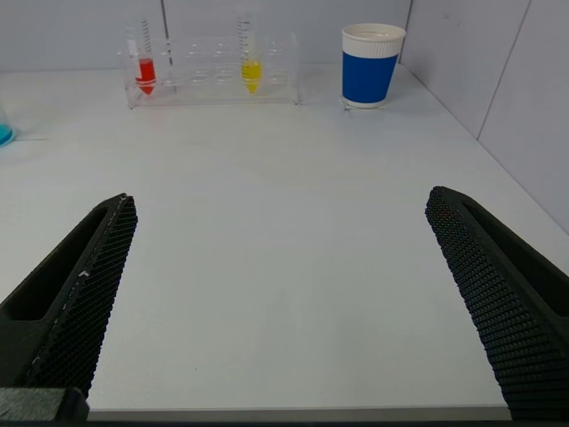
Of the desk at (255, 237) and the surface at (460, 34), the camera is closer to the desk at (255, 237).
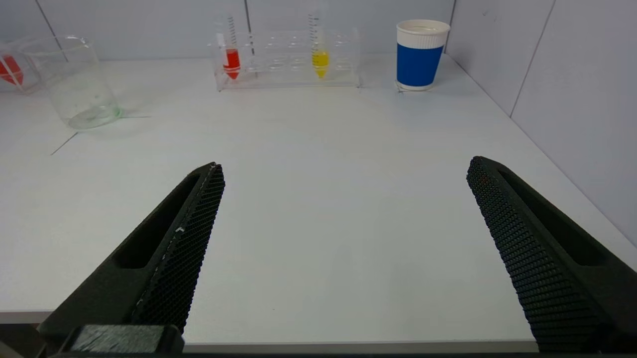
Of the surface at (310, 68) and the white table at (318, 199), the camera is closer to the white table at (318, 199).
